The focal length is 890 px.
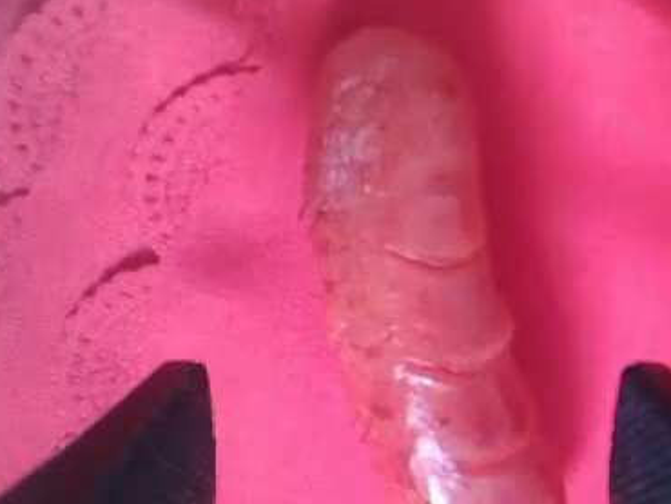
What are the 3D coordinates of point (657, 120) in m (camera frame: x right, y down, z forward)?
(0.054, -0.022, 0.146)

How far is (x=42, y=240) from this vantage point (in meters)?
0.151

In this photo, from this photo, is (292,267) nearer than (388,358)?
No

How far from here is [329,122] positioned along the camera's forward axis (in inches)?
5.19

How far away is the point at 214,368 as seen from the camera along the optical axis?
160 mm

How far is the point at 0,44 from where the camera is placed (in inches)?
5.58

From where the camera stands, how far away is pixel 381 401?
0.137m

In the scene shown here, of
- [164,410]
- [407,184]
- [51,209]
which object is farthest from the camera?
[51,209]

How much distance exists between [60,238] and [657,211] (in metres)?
0.100

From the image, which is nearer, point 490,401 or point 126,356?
point 490,401

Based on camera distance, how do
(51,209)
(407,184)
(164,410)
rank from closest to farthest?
(164,410)
(407,184)
(51,209)

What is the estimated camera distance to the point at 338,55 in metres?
0.134

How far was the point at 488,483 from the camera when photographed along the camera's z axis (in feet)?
0.449

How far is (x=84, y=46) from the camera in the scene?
14.2cm

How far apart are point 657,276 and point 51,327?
0.104 m

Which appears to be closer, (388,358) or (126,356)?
(388,358)

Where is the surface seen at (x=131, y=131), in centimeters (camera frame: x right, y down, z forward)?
(-3.3, -2.0, 14.7)

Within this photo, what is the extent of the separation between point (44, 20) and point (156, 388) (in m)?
0.064

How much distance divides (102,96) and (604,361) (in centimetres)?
9.7

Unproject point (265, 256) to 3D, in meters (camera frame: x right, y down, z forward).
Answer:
(-0.012, 0.001, 0.154)

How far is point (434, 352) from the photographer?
0.132 metres

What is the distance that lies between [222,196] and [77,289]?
29 millimetres

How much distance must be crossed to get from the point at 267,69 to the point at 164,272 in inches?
1.52
